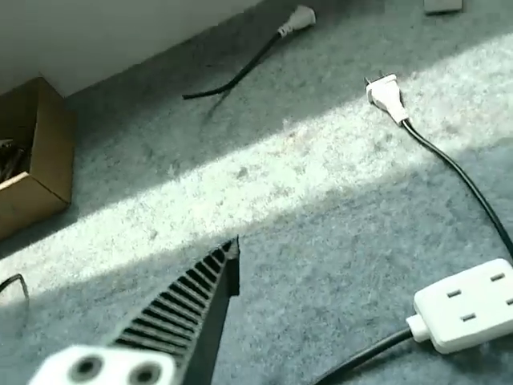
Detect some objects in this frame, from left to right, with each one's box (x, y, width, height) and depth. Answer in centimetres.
1. cardboard box: [0, 78, 75, 162], 41.5 cm
2. black cable: [0, 274, 29, 26], 31.2 cm
3. white electrical plug: [29, 346, 147, 39], 7.1 cm
4. black cable: [183, 32, 99, 67], 35.8 cm
5. white electrical plug: [277, 5, 39, 33], 35.6 cm
6. black cable: [309, 328, 104, 57], 19.3 cm
7. white electrical plug: [366, 75, 43, 50], 27.5 cm
8. white electrical plug: [406, 259, 107, 95], 17.4 cm

